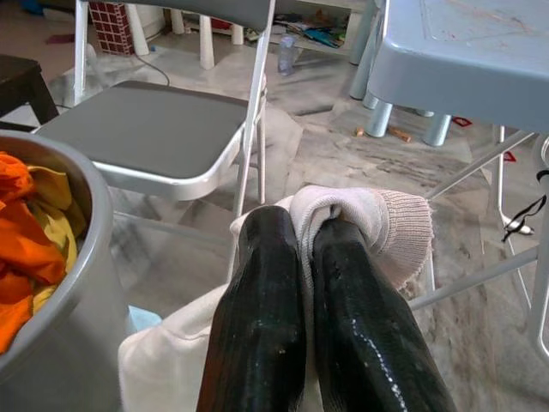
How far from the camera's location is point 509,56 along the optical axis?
266 mm

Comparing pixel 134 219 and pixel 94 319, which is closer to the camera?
pixel 94 319

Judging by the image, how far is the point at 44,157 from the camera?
383 millimetres

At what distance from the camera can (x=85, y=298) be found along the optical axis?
0.945ft

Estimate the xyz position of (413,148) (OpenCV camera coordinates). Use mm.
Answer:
(564, -243, 1394)

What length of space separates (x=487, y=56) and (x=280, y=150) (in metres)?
1.088

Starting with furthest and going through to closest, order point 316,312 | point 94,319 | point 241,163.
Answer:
point 241,163, point 94,319, point 316,312

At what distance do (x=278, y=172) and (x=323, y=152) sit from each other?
221mm

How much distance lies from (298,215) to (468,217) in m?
1.257

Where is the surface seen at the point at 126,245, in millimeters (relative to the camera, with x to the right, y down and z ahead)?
(-424, 107, 983)

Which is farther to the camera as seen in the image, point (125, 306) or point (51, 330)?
point (125, 306)

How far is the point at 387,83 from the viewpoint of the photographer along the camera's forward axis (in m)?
0.277

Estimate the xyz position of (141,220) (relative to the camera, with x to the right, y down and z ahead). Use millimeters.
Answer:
(-404, 35, 1039)

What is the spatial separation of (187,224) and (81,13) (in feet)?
1.930

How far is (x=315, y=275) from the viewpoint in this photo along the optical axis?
7.5 cm

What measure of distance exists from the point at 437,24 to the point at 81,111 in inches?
29.08

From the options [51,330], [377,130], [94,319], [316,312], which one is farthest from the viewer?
[377,130]

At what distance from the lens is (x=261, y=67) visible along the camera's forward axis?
70.8 cm

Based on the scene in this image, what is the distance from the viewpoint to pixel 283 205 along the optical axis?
96mm

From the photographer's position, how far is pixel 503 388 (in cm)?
80.4

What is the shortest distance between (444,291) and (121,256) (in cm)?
83.8

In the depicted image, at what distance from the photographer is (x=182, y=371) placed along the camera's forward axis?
122 millimetres

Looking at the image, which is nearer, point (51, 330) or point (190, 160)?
point (51, 330)
